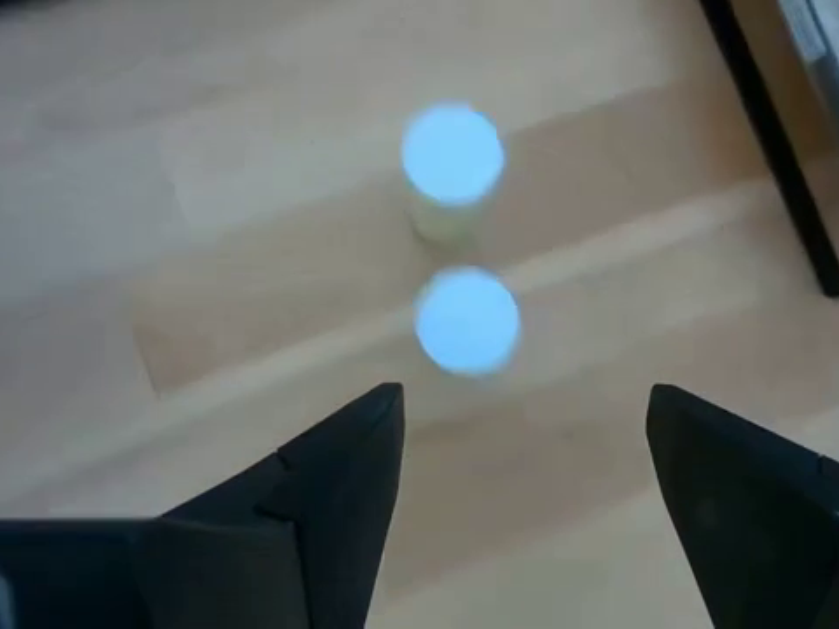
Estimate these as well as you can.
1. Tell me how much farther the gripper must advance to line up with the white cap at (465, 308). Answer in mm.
38 mm
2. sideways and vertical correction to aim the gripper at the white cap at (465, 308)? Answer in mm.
12 mm to the left; 9 mm up
